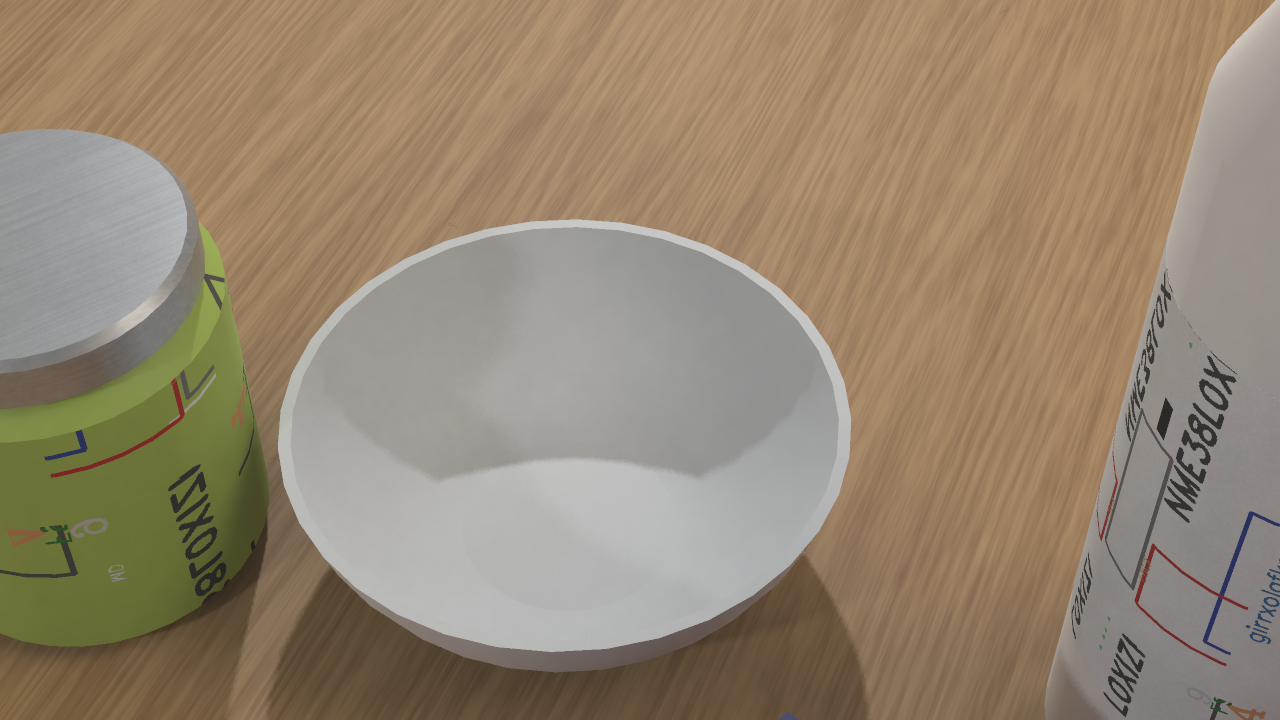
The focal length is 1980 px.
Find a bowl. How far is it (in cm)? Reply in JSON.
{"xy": [565, 442], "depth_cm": 53.1}
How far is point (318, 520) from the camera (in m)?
0.469
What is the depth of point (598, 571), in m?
0.502
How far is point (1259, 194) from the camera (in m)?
0.327
